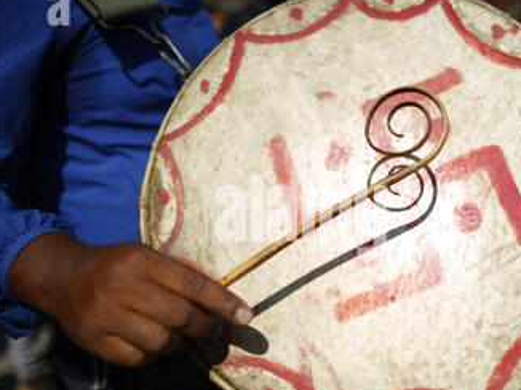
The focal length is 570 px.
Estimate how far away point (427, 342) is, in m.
0.409
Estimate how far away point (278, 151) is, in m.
0.439
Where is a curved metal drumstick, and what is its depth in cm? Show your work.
Location: (368, 189)
Opposite edges: (224, 285), (441, 104)
Size in pixels = sqrt((441 - 224)^2 + (285 - 104)^2) = 283 px
Physical size ≈ 20.0 cm
Depth = focal length * physical size / size in pixels = 570 * 20.0 / 283 = 40.3 cm
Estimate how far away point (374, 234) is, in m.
0.426
